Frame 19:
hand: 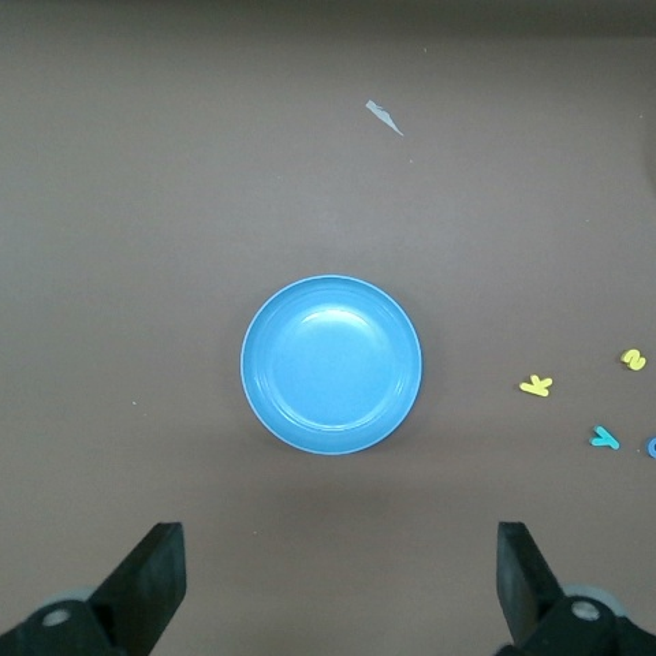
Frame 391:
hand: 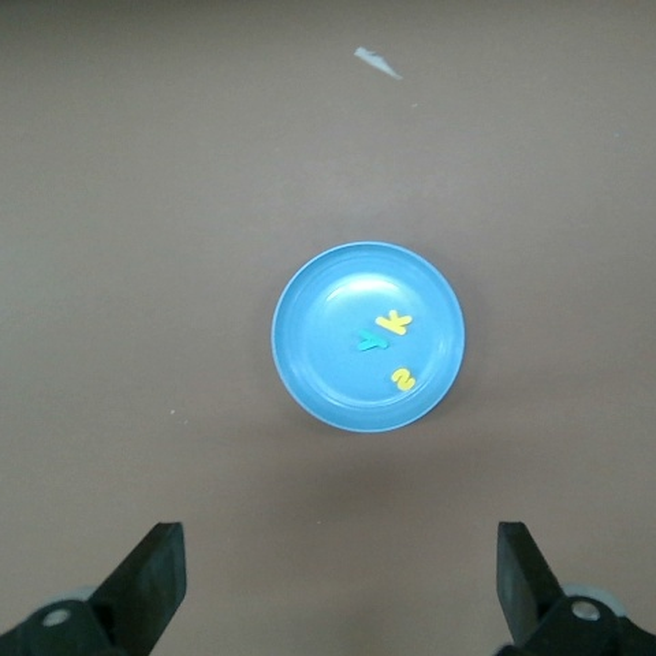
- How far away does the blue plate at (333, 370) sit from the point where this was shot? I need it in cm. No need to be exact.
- Roughly 56 cm.
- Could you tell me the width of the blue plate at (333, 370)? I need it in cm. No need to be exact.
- Roughly 20 cm.
